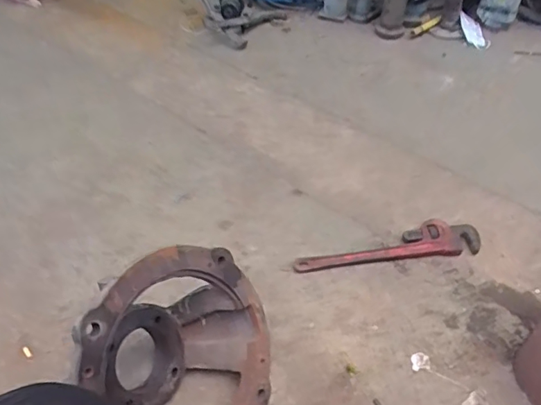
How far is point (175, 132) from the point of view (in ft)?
4.191

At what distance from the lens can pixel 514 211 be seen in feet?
3.862

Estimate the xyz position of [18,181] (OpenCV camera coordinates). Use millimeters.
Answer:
(-571, -48, 1149)

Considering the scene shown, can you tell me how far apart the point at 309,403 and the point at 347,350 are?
0.393 feet

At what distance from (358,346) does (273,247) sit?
0.268 m

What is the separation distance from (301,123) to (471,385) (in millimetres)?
759

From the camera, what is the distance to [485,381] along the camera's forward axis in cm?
85.9

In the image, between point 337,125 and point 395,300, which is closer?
point 395,300

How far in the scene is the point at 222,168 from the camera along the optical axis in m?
1.200

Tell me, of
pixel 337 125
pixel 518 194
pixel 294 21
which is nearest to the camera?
pixel 518 194

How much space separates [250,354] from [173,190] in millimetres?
458

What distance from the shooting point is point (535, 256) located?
42.05 inches

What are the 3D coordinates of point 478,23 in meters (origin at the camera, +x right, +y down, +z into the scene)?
(0.748, -0.643, 1.829)

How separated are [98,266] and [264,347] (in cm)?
40.4

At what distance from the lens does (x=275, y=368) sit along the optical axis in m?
0.868

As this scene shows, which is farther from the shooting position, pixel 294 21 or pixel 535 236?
pixel 294 21

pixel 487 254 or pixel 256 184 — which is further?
pixel 256 184

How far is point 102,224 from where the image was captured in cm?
105.9

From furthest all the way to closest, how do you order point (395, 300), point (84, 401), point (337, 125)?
point (337, 125)
point (395, 300)
point (84, 401)

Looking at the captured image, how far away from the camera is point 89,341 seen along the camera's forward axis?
0.608 meters

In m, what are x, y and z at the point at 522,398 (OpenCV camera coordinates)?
(0.415, 0.323, 0.836)

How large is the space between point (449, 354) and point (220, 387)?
403 millimetres

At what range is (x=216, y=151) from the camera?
1.244m
